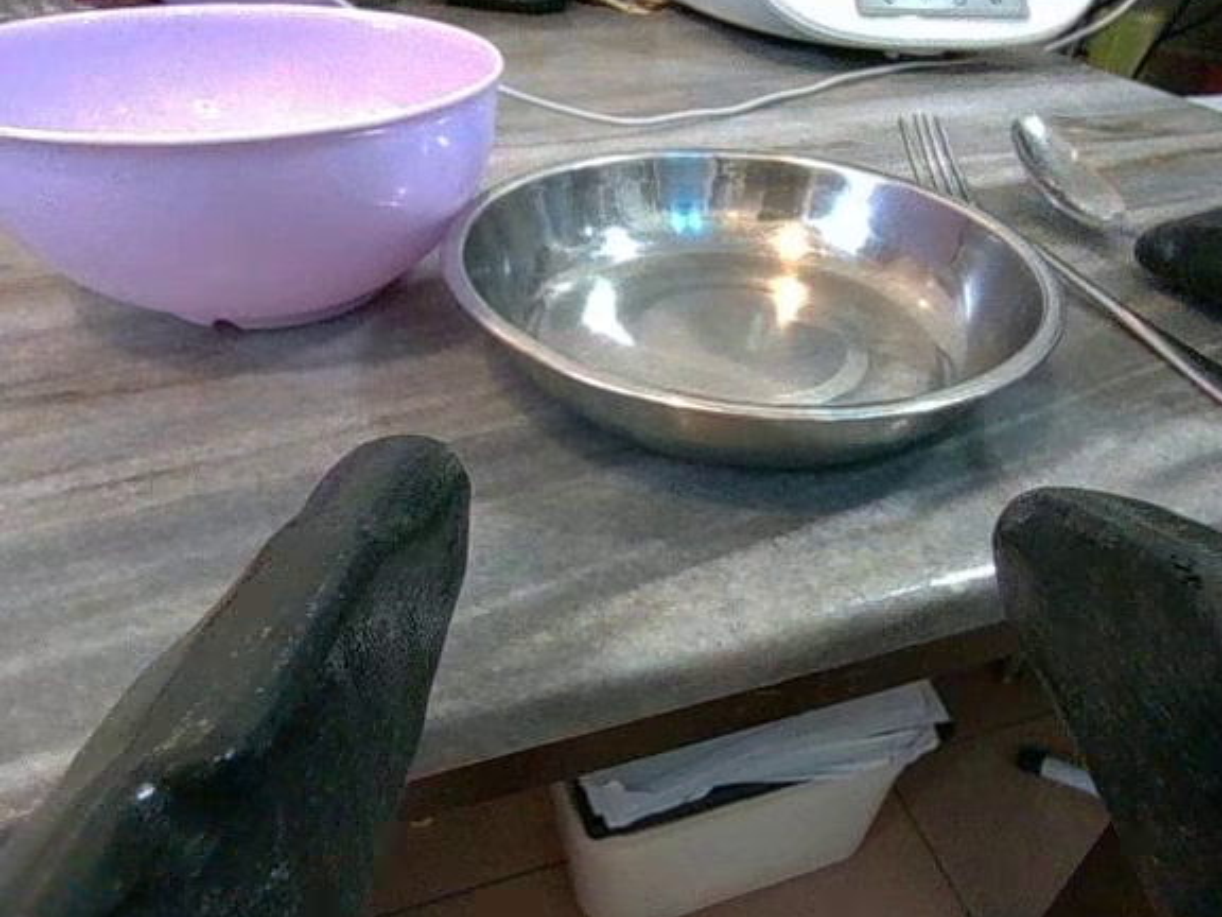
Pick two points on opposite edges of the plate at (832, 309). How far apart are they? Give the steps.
True size ~ 14.5 cm
Endpoints: (458, 300), (1062, 315)
Apparent size = sqrt((1062 - 458)**2 + (315 - 300)**2) = 604 px
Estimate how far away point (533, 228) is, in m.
0.242
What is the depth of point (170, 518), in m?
0.172
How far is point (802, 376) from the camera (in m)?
0.231
